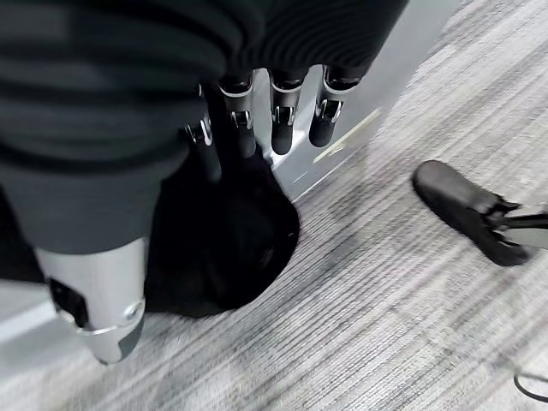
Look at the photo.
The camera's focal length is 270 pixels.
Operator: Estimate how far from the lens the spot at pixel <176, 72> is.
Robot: 5.3 cm
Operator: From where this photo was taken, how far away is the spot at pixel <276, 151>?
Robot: 16.0 cm
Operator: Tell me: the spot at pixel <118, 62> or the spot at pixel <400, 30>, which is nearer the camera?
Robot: the spot at pixel <118, 62>
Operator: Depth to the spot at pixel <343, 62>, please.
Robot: 8.1 cm
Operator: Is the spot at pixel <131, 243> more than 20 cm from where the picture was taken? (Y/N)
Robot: N
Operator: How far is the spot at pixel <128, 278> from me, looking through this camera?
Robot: 7.7 cm
